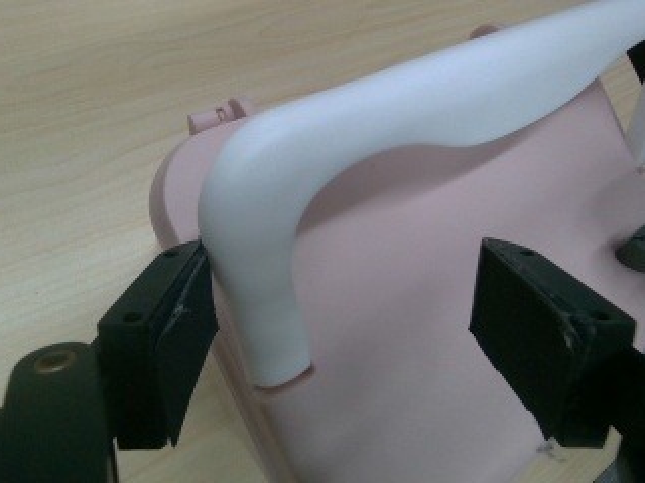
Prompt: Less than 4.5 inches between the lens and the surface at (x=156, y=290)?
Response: yes

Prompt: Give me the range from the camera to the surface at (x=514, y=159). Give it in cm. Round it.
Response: about 18 centimetres

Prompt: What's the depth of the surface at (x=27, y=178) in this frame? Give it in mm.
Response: about 244 millimetres

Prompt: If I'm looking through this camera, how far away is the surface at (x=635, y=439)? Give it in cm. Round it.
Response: about 7 centimetres

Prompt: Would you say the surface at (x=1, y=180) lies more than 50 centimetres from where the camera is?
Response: no

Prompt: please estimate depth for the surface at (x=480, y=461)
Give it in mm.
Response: about 149 millimetres

